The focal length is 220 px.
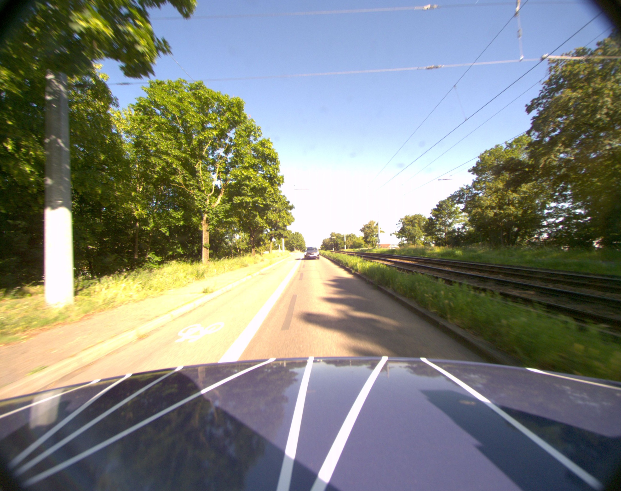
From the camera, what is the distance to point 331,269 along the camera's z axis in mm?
14911

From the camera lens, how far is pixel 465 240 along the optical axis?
3673 cm

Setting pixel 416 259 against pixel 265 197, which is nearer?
pixel 265 197

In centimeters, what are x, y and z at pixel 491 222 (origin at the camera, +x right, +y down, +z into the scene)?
(2340, -336, 2844)

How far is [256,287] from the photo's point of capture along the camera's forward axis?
374 inches

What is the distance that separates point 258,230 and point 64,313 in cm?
2035

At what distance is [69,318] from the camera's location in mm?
5099

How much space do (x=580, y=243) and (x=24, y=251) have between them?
36815 millimetres

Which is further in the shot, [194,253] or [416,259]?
[194,253]

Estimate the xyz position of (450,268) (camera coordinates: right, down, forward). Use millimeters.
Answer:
(7600, 1146, 11934)

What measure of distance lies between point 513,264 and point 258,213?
16.0 metres

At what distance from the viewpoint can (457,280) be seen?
8703mm

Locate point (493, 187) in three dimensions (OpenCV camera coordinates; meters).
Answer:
(20.90, -6.94, 25.13)

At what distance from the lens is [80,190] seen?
8547mm

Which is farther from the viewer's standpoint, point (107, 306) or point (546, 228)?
point (546, 228)

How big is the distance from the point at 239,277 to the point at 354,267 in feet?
21.2

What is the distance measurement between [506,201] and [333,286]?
33.0 metres

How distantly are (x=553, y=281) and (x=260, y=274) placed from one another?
13702mm

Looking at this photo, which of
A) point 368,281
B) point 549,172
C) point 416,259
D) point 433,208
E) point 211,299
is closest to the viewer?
point 211,299

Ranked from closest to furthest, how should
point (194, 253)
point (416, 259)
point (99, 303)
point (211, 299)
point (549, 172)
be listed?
point (99, 303) → point (211, 299) → point (549, 172) → point (416, 259) → point (194, 253)

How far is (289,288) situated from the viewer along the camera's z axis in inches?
349

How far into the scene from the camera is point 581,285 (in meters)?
7.19

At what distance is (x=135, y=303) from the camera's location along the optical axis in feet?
21.4
